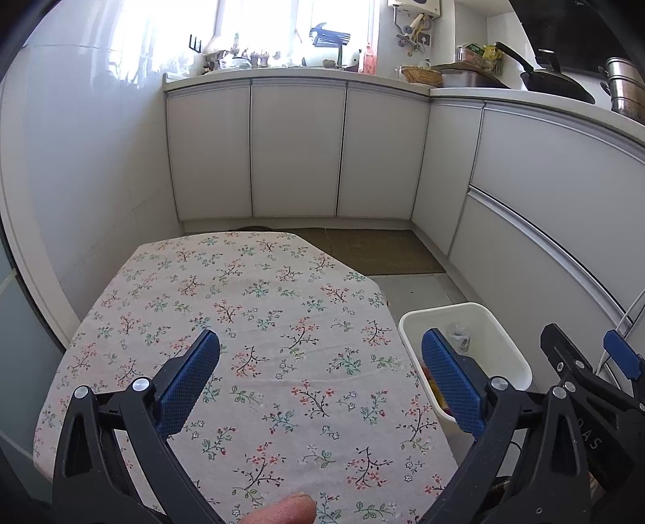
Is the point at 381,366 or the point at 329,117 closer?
the point at 381,366

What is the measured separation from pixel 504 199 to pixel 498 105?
0.322 m

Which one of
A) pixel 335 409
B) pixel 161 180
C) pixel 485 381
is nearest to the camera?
pixel 485 381

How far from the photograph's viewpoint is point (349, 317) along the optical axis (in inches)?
16.43

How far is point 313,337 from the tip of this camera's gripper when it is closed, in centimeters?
25.9

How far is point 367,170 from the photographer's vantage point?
3.579 ft

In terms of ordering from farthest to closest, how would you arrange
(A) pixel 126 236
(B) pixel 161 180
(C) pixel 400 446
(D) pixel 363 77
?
(B) pixel 161 180
(D) pixel 363 77
(A) pixel 126 236
(C) pixel 400 446

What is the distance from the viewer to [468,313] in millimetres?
449

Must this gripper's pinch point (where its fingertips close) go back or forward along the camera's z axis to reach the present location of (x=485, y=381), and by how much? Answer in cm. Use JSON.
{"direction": "back", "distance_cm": 6.3}

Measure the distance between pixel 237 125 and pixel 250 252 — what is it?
0.694m

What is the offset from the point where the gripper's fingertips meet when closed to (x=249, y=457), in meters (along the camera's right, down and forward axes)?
(-0.082, 0.186, 0.081)

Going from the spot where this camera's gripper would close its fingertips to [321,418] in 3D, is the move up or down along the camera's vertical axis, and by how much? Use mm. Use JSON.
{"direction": "down", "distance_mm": 157}

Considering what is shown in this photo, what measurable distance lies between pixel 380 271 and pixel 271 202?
591mm

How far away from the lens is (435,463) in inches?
7.99

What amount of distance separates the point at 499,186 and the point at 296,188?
84.4 cm

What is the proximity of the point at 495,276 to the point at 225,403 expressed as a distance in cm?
79.5

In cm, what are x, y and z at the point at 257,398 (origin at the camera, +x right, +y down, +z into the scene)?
(-8.4, 17.5, 28.1)

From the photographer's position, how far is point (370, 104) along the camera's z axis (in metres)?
0.915

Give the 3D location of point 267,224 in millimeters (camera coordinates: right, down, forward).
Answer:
(-272, -196, 1210)

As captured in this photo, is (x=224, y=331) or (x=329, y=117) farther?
(x=329, y=117)

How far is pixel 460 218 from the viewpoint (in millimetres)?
833

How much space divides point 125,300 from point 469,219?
1.046 m

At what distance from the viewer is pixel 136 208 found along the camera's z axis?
2.365ft

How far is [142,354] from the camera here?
302 millimetres

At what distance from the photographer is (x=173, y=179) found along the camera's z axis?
987mm

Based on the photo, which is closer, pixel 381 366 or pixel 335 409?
pixel 335 409

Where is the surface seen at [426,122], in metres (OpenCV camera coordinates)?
(0.494, -0.668, 0.968)
